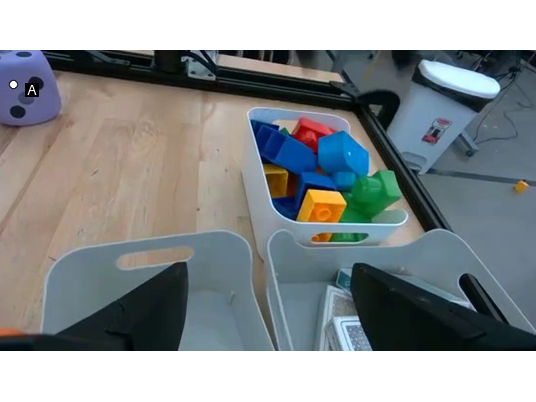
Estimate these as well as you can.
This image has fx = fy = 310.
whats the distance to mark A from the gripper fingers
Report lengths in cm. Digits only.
42.4
